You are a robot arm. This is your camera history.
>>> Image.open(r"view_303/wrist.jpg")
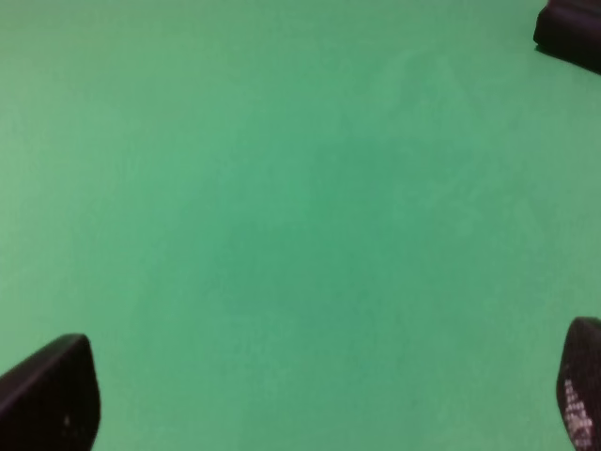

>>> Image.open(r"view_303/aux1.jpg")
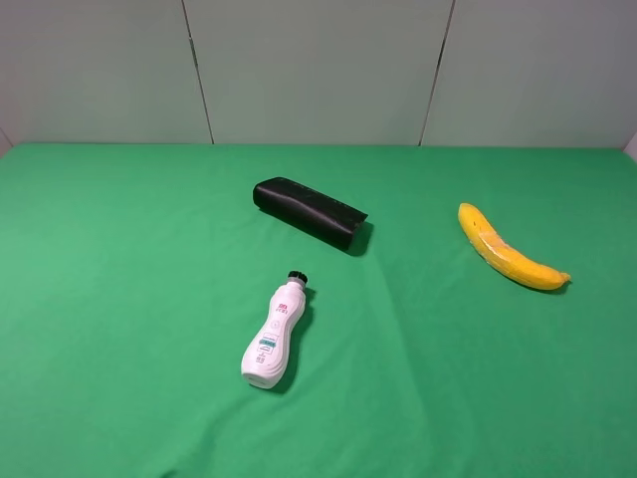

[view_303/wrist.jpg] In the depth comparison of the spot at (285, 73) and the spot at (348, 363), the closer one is the spot at (348, 363).
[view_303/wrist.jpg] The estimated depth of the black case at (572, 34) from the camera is 19.0 inches.
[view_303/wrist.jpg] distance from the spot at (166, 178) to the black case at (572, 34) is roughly 14.0 inches
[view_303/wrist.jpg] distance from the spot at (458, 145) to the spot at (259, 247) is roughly 7.1 inches
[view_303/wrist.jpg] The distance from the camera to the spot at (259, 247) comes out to 15.6 inches.
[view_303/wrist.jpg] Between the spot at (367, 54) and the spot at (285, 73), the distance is 3.0 inches.
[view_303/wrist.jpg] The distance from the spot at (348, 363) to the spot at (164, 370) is 4.5 inches.
